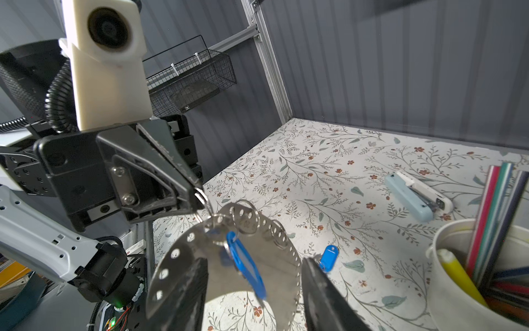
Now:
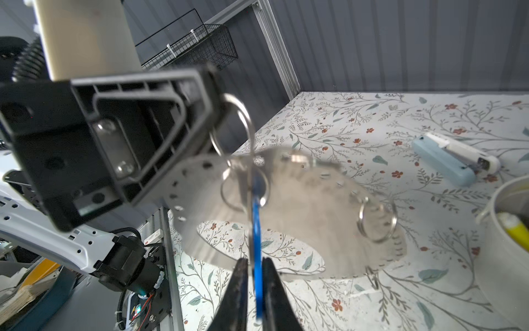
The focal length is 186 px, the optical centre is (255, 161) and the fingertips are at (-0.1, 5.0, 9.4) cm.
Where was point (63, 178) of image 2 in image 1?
[83, 199]
